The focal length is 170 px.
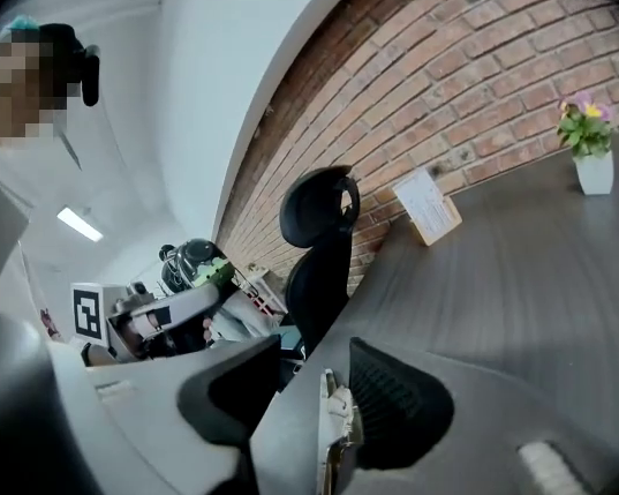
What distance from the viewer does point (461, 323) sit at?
15.3 centimetres

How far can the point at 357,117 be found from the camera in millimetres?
479

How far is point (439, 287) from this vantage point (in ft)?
0.72

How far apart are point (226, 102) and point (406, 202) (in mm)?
801

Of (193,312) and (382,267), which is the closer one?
(193,312)

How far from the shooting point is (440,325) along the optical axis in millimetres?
172

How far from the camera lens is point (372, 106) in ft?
1.42

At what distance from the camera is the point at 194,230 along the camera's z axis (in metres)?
2.40

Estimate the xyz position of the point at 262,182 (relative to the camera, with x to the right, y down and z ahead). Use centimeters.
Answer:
(-27.6, -37.6, 97.4)

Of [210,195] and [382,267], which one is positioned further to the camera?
[210,195]

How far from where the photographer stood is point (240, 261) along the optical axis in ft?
7.17

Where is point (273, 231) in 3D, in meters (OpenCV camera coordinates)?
(-0.250, -0.114, 1.209)

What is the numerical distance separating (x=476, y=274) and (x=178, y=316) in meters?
0.38

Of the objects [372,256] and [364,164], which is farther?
[372,256]

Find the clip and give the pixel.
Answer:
(329, 425)

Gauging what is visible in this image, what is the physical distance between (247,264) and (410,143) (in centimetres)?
202.0

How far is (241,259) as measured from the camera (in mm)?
2076

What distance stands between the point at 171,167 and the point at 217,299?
2124 millimetres
